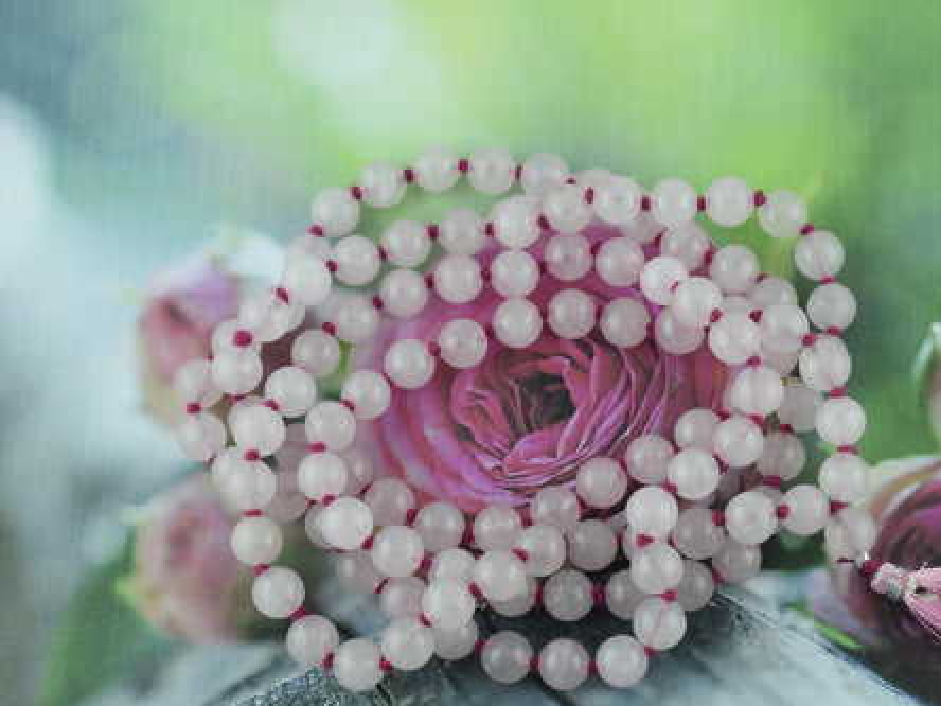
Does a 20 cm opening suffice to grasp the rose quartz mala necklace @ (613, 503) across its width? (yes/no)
Yes
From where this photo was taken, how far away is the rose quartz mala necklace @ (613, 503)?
~27.2 cm
